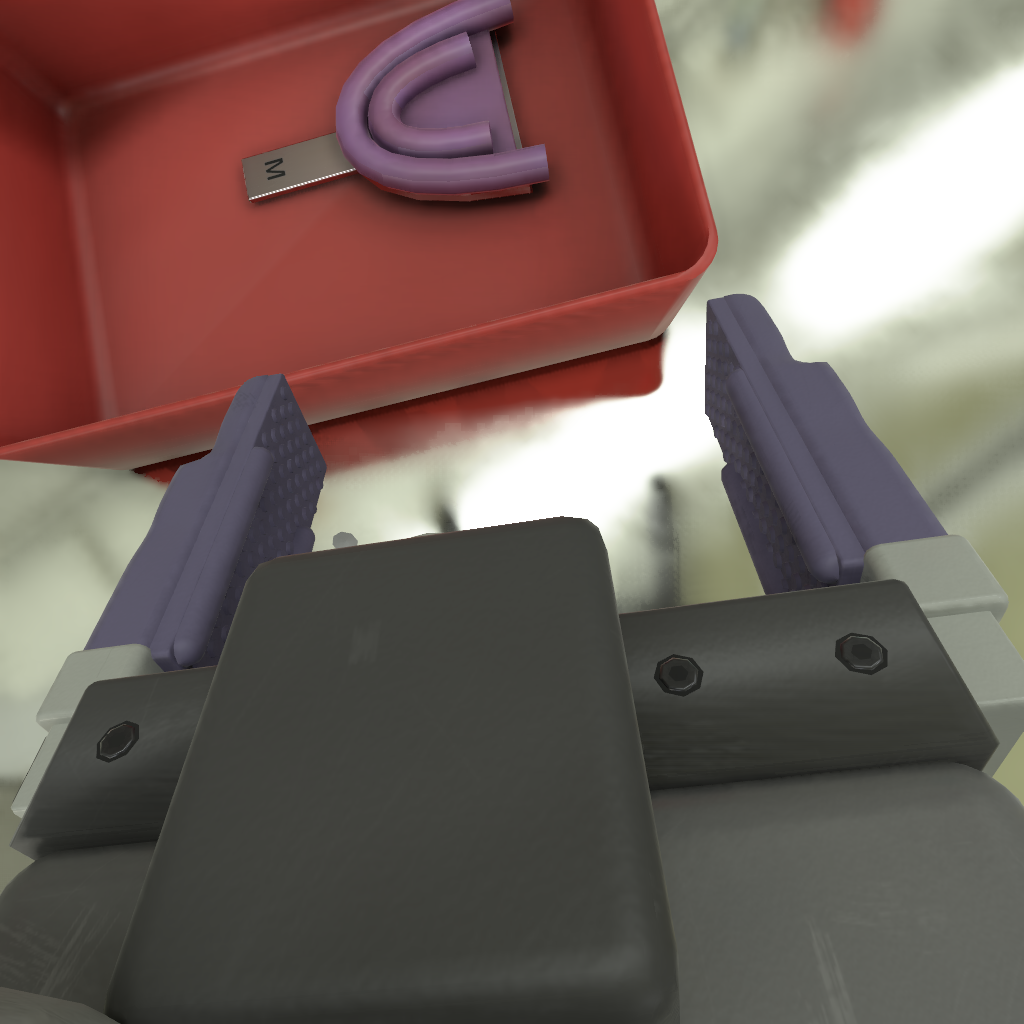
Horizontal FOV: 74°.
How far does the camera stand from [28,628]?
0.852ft

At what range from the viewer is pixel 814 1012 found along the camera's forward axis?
0.154 feet

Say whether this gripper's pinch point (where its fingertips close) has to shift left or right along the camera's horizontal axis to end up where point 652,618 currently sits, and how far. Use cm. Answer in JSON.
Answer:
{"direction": "right", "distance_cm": 1.8}

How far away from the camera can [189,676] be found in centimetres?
7.9

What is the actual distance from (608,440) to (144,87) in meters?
0.236

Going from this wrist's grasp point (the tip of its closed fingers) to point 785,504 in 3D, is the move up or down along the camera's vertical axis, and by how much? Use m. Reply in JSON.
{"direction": "down", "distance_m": 0.027}

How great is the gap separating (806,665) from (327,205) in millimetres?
255

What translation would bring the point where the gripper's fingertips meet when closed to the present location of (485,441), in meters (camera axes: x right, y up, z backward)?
(-0.007, -0.002, -0.090)

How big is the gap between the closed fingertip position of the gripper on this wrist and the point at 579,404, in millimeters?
92

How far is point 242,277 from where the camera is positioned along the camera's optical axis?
10.29 inches

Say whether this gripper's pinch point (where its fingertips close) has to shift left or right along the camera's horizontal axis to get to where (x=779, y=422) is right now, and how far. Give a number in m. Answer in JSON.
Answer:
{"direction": "right", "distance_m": 0.046}

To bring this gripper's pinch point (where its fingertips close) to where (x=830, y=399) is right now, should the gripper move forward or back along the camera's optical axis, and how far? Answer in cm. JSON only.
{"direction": "back", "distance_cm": 4.6}

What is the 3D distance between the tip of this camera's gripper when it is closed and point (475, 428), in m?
0.092

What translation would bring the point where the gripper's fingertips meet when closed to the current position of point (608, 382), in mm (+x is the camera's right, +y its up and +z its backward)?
(37, 18, -87)

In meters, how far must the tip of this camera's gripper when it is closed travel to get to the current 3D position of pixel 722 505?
0.111

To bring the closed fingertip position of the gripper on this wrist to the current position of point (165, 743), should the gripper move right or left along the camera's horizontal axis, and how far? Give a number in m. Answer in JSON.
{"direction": "left", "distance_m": 0.035}

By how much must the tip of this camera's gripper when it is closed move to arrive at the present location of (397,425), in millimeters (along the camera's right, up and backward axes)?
(-40, 4, -95)

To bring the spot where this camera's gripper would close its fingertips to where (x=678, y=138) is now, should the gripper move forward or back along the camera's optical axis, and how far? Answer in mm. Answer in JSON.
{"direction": "forward", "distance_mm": 34}

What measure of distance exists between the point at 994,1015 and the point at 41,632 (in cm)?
30.1

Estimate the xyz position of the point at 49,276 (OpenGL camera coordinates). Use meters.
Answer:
(-0.171, 0.087, -0.251)
